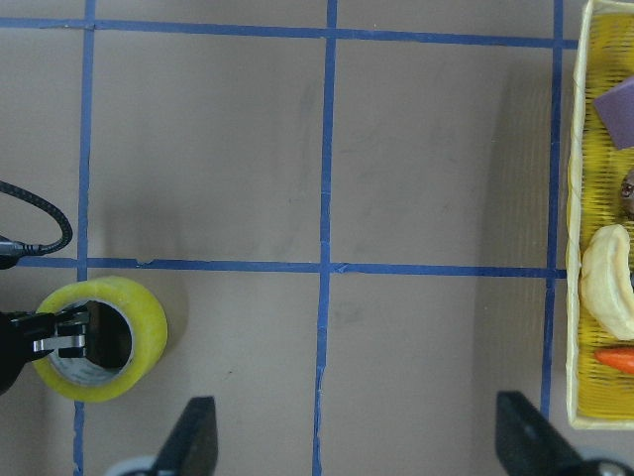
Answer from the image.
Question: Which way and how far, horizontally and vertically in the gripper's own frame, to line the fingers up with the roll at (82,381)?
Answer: 23.4 centimeters left, 10.1 centimeters down

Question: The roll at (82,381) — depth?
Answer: about 42.7 centimeters

